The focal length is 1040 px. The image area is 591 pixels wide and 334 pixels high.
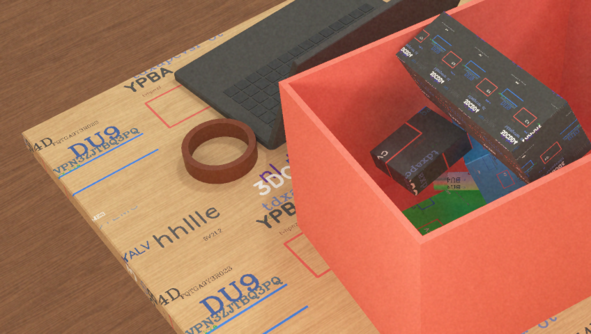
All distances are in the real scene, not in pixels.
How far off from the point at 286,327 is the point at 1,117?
1.720 meters

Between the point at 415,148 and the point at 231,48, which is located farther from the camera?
the point at 231,48

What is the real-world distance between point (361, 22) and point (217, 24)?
1.698 meters

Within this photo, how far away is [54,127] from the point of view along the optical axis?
1375mm

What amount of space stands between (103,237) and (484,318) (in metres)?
0.477

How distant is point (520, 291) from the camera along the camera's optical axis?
1024 millimetres

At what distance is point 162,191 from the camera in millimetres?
1273

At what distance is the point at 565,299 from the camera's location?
108.0cm

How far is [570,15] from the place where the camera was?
120.8 cm

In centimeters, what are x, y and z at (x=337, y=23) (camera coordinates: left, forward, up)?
(-5.9, 145.8, 20.2)

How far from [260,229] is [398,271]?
0.286 m

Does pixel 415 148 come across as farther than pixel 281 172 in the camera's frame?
No

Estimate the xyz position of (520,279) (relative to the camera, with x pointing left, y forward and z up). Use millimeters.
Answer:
(-218, 1008, -109)

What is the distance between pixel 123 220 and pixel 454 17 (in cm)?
45.8

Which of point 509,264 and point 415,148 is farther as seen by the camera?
point 415,148

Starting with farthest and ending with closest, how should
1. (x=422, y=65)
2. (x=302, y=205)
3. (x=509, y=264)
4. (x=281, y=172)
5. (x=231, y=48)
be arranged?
(x=231, y=48), (x=281, y=172), (x=302, y=205), (x=422, y=65), (x=509, y=264)

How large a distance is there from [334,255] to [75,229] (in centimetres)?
132.6

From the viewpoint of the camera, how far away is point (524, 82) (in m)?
0.974

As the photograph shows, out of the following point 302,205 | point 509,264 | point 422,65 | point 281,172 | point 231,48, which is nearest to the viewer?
point 509,264

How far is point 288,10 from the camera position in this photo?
149.2cm

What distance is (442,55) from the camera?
3.455 feet

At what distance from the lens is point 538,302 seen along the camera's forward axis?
1.055 m

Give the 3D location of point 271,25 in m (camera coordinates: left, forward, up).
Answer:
(0.034, 1.470, 0.201)
